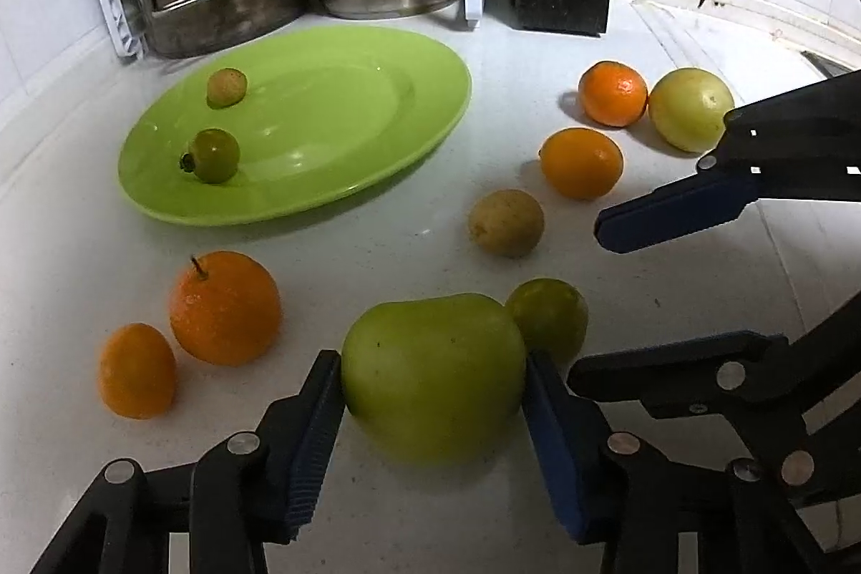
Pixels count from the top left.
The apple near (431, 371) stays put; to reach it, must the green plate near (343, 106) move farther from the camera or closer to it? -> closer
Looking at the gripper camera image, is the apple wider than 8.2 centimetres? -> no
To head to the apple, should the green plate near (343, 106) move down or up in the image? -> down
